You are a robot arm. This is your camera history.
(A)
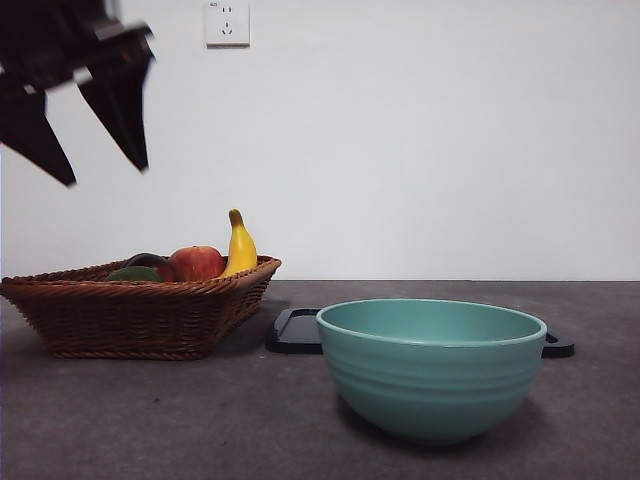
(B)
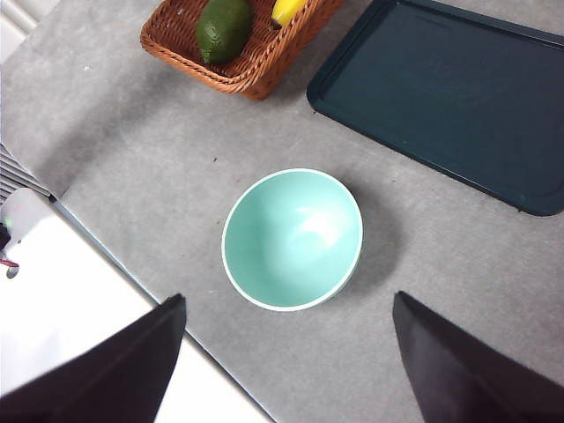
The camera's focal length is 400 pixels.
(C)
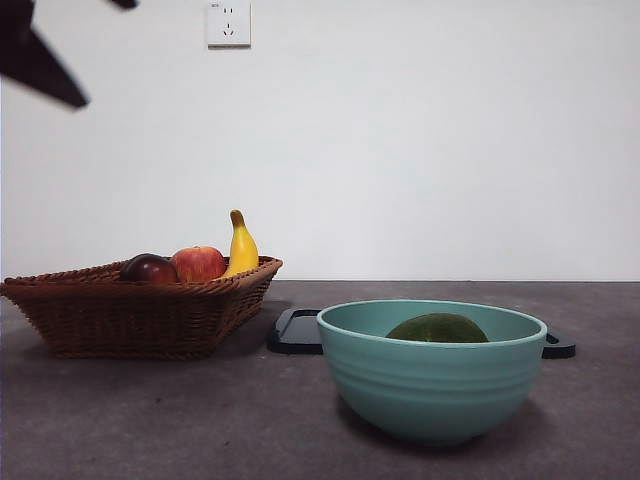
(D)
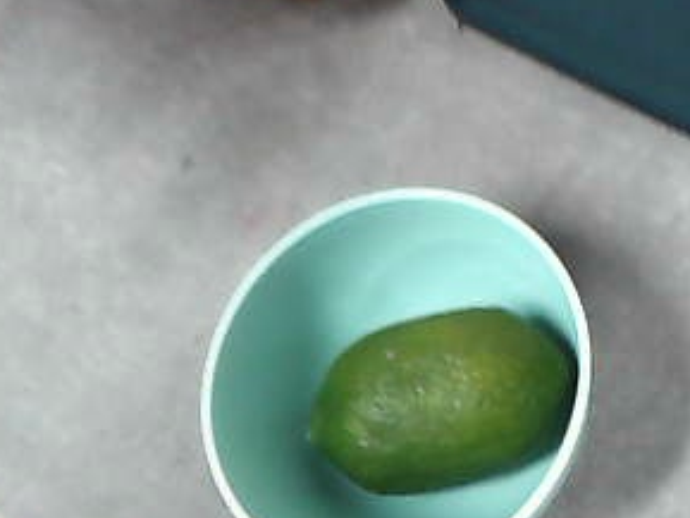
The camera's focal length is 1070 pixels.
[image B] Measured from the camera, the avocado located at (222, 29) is 43.9 cm away.
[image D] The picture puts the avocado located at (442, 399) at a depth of 30.6 cm.
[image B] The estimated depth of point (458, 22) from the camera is 40.3 cm.
